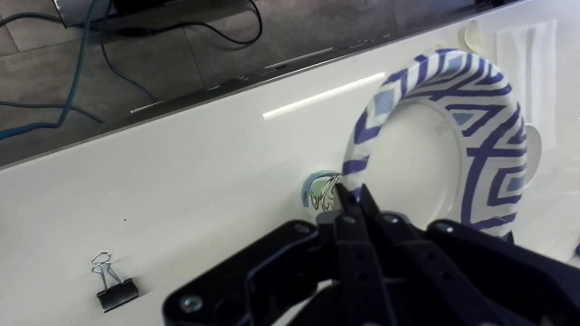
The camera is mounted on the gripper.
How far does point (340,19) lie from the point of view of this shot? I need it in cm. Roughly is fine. It's 137 centimetres away.
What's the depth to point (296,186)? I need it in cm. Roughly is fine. Around 41 centimetres.
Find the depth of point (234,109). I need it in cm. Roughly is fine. 36 centimetres, roughly.
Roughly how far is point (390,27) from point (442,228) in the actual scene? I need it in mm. They're about 1550 millimetres apart.
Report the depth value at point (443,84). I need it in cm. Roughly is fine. I'd say 18 centimetres.
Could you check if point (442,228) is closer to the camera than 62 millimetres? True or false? False.
